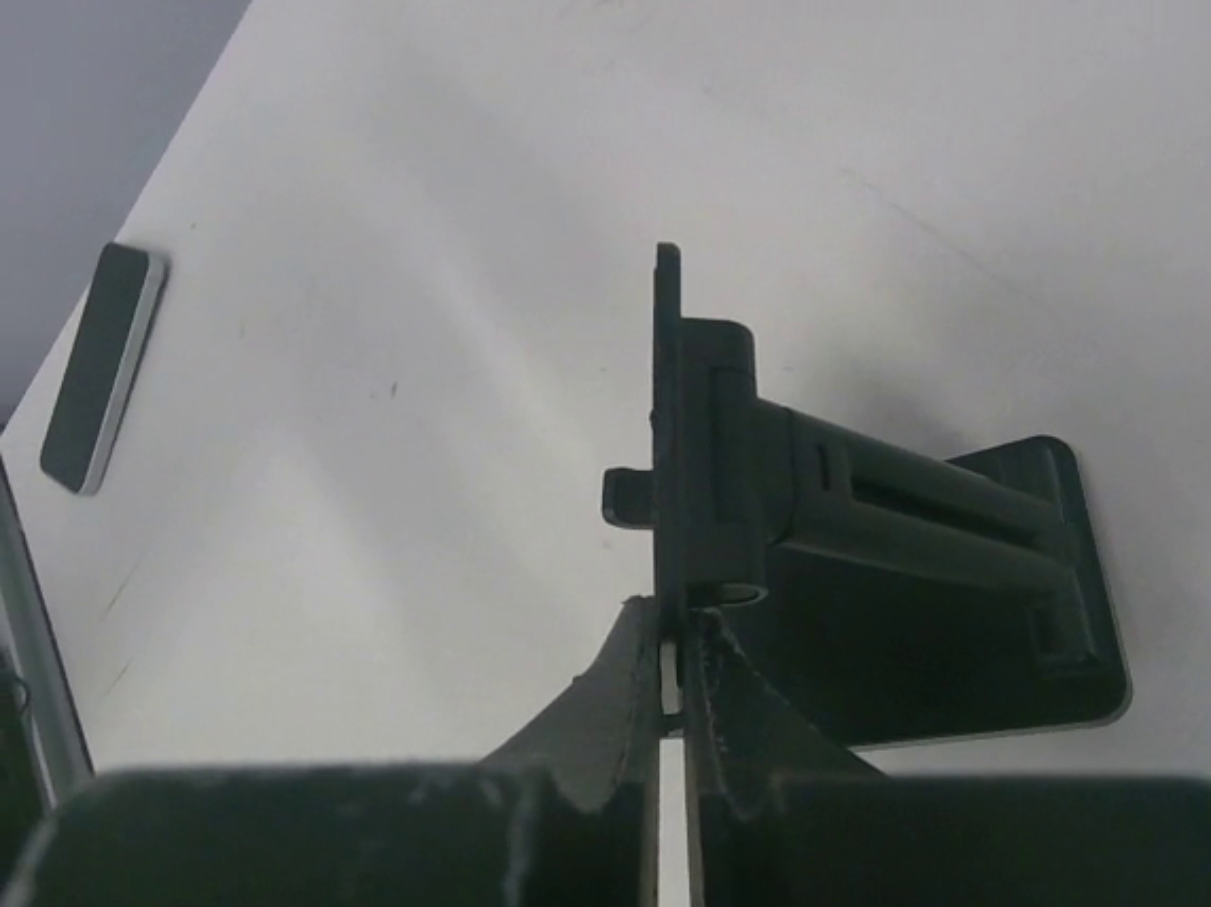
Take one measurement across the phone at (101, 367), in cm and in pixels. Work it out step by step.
Real size ≈ 14.5 cm
Endpoints: (66, 485), (137, 248)
Apparent size = √((137 - 66)² + (485 - 248)²) = 247 px
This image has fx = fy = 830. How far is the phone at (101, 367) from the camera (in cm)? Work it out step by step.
Depth = focal length · real size / apparent size = 830 · 14.5 / 247 = 48.7 cm
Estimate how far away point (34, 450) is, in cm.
52.7
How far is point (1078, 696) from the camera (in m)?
0.191
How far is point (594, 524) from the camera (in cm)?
28.5
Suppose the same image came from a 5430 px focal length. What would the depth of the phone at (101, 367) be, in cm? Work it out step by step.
Depth = focal length · real size / apparent size = 5430 · 14.5 / 247 = 318.8 cm
